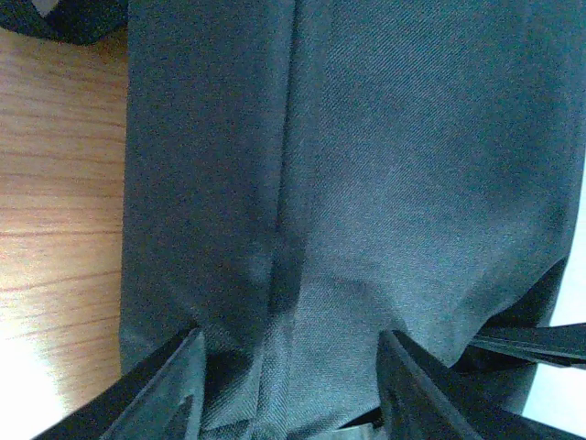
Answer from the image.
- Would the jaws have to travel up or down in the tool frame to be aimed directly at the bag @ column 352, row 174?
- up
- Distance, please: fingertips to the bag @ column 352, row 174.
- 2.0 inches
